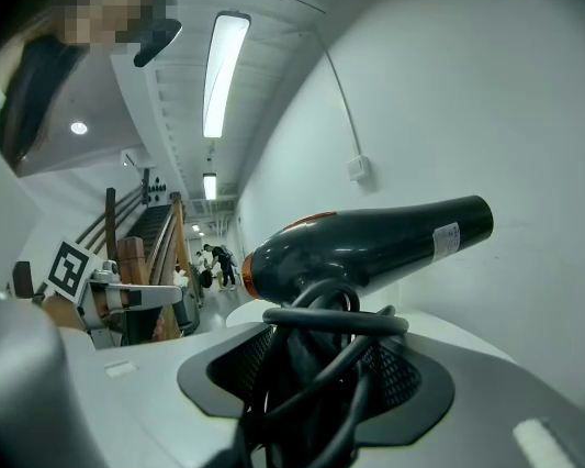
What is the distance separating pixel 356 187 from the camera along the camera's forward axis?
27.57 inches

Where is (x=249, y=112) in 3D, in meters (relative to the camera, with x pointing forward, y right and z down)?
(1.707, -0.530, -1.408)

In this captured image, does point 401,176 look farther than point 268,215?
No

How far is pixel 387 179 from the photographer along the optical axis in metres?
0.550

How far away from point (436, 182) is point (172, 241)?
3.174 metres

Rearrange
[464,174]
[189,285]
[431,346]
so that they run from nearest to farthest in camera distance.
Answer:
[431,346] < [464,174] < [189,285]

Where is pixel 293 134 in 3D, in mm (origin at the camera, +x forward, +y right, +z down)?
(1174, -7, -758)

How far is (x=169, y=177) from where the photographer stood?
8.128ft

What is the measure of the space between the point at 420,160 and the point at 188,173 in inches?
137.75

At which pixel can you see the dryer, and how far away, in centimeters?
(372, 246), 10.9 centimeters

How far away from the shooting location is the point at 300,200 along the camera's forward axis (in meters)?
1.192

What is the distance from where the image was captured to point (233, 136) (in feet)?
6.952

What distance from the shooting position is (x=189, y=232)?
3.980 metres

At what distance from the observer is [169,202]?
3280 millimetres

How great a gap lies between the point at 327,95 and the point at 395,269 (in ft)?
3.453

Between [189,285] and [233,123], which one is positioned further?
[189,285]

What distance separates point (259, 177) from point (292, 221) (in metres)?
1.062

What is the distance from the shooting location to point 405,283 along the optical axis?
0.516 m
